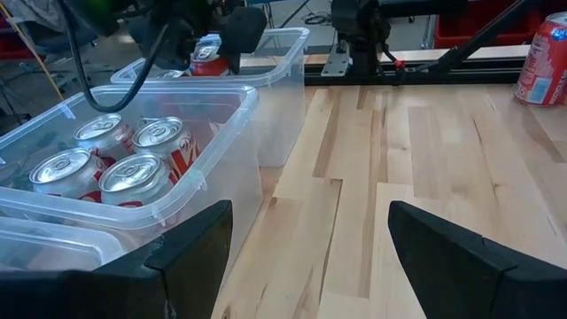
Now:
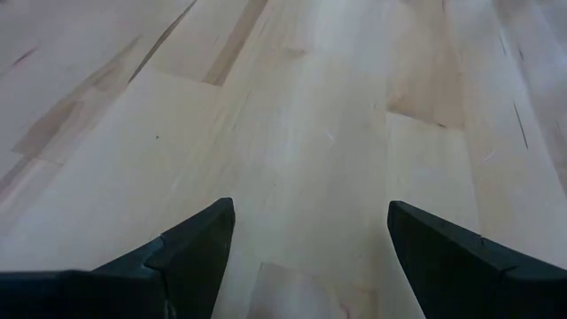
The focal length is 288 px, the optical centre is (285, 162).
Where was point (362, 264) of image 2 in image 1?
out of view
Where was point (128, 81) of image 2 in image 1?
[319, 302]
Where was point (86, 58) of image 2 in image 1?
[292, 288]
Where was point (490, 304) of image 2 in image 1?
on the gripper
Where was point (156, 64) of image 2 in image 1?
[328, 287]
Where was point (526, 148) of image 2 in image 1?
out of view
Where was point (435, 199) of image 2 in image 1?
out of view
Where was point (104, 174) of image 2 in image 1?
out of view
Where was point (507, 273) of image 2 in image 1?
on the gripper
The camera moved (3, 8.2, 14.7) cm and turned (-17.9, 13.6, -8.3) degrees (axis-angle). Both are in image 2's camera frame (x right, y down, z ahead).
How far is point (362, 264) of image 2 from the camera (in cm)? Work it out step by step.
Same point in image 1: out of view, so can't triangulate
Depth ~ 10.8 cm
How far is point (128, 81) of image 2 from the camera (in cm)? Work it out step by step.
Same point in image 1: (319, 302)
Lens distortion: small
Corrected for the turn = (319, 302) rotated by (17.9, -13.6, 8.3) degrees = (237, 201)
Shift in y = 201 - 81 = 120 px
Pixels from centre = 201 - 162 = 39 px
Depth = (focal length * move down - pixels from centre * move ahead) / shift = (288 * 8.2 - 39 * 14.7) / 120 = (2361.6 - 573.3) / 120 = 1788.3 / 120 = 14.9 cm
